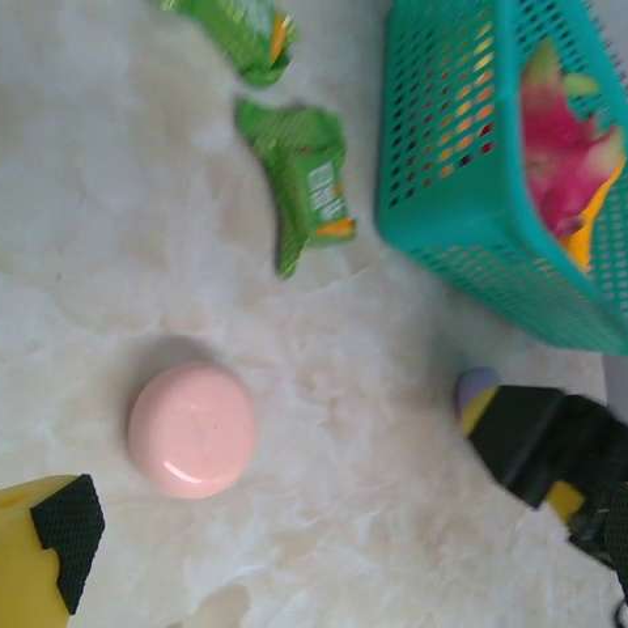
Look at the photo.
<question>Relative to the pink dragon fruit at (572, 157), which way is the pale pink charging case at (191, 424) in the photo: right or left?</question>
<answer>left</answer>
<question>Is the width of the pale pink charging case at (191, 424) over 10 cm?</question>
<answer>nope</answer>
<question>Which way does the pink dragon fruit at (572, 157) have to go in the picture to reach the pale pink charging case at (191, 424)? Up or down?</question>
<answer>down</answer>
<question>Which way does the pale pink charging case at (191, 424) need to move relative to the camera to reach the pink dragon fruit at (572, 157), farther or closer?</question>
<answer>farther</answer>
